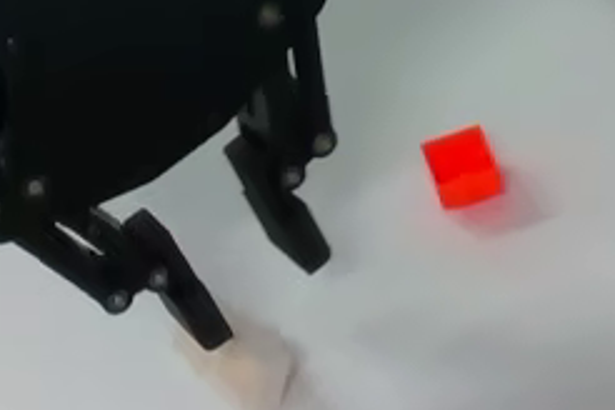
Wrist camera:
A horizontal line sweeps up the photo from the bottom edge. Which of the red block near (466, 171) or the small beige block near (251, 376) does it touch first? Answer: The small beige block.
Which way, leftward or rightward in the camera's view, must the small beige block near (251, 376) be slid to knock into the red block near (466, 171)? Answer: Rightward.
